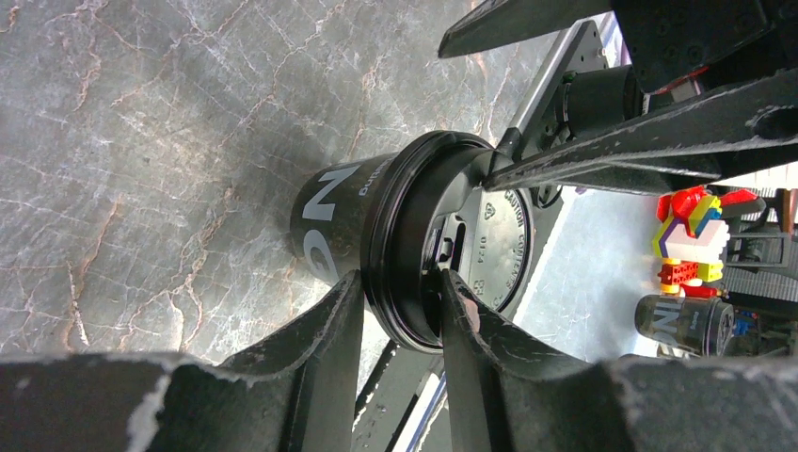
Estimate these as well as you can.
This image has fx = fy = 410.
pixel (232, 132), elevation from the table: 0 millimetres
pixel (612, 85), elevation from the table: 57 millimetres
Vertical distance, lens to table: 198 millimetres
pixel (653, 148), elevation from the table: 159 millimetres
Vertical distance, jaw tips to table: 90 millimetres
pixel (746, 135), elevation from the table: 180 millimetres
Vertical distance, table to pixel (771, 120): 184 millimetres
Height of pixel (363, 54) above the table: 0 millimetres
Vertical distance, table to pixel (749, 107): 180 millimetres
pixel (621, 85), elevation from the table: 65 millimetres
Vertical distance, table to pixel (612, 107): 59 millimetres
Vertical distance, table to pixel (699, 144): 170 millimetres
